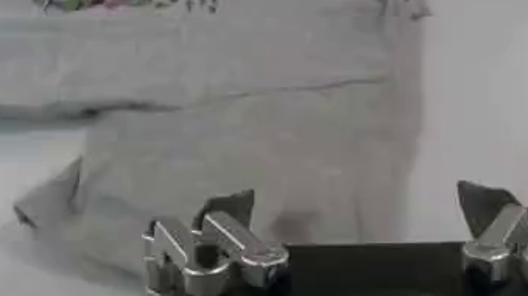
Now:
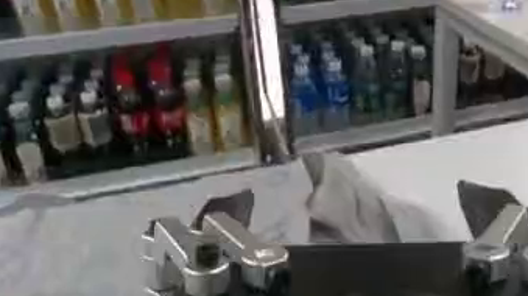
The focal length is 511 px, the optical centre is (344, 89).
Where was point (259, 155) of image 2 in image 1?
out of view
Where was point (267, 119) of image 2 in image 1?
out of view
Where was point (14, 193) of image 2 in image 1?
out of view
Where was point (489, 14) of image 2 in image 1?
out of view
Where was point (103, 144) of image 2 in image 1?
out of view
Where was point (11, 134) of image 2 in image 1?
out of view
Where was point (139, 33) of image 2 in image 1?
out of view
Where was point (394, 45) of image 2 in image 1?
out of view
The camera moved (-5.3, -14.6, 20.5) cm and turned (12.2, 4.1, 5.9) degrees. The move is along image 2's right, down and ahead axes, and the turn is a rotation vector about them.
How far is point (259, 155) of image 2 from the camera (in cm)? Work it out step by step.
Same point in image 1: out of view, so can't triangulate
Estimated depth ≈ 118.1 cm
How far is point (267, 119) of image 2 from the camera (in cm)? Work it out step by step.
Same point in image 1: out of view, so can't triangulate
Estimated depth ≈ 112.0 cm
